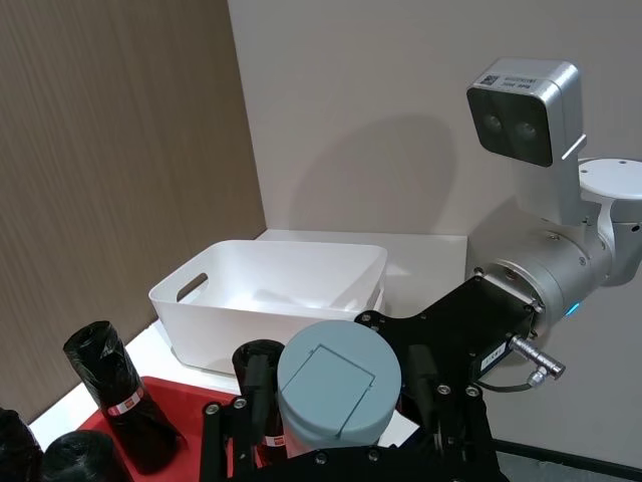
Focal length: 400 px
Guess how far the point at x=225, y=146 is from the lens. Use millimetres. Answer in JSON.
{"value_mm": 840}

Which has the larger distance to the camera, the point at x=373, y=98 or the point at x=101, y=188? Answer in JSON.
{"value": "point at x=373, y=98"}

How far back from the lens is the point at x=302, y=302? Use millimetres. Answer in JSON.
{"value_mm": 674}

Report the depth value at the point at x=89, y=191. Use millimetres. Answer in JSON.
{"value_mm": 552}

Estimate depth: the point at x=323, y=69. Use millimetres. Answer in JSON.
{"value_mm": 801}

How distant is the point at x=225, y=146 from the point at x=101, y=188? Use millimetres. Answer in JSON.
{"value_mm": 316}

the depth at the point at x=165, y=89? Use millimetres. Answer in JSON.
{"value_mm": 675}

